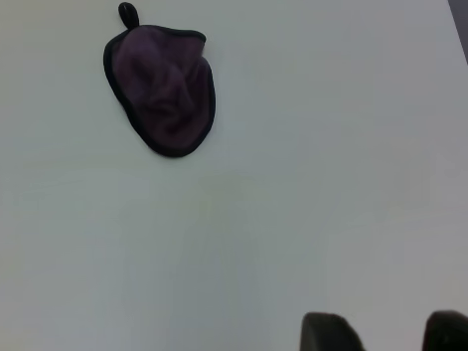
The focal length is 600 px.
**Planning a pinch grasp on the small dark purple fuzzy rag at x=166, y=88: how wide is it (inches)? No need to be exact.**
5 inches

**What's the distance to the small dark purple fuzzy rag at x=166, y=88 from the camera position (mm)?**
581 millimetres

